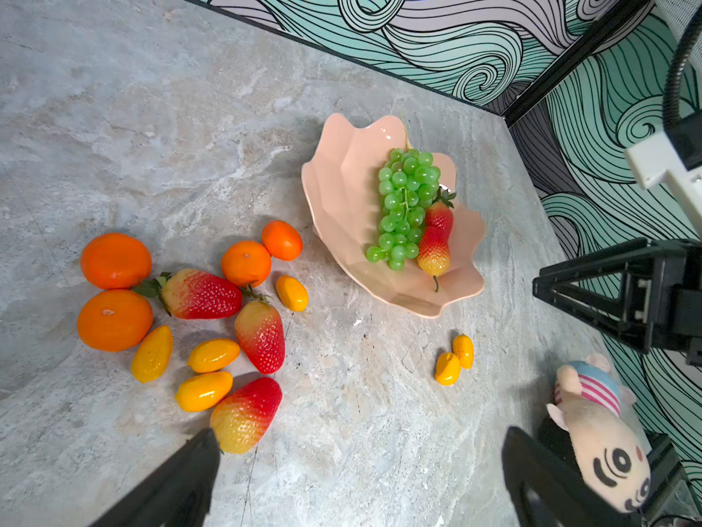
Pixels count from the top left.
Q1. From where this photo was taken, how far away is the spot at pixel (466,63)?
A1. 63.0 centimetres

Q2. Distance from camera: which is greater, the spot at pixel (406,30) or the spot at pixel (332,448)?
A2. the spot at pixel (406,30)

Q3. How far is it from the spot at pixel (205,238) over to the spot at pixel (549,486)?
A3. 30.1 centimetres

